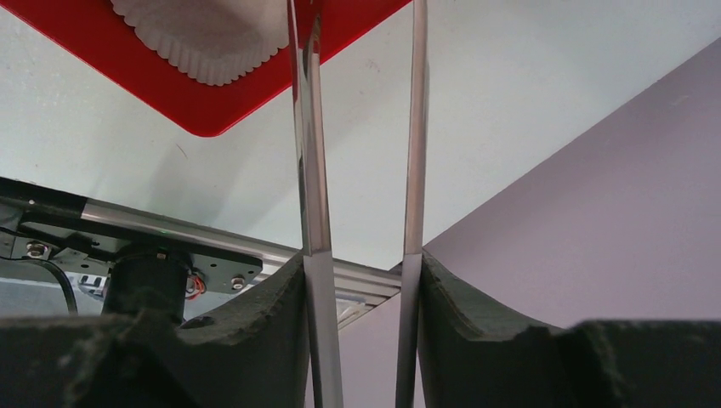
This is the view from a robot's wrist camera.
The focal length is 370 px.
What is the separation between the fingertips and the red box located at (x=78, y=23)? about 14.4 centimetres
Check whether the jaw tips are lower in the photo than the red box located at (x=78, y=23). yes
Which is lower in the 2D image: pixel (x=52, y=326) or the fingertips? pixel (x=52, y=326)
